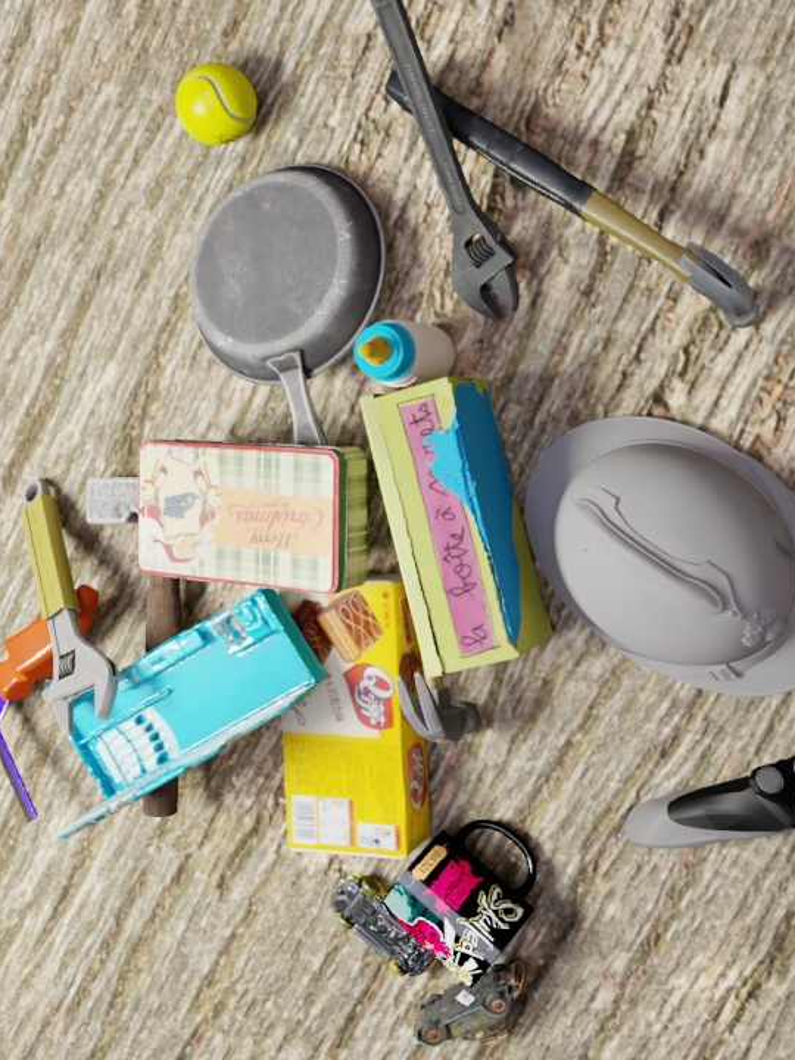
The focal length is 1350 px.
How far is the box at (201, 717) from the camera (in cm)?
107.7
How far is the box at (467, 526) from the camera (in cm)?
105.0
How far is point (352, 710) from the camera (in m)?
1.10
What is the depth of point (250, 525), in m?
1.05
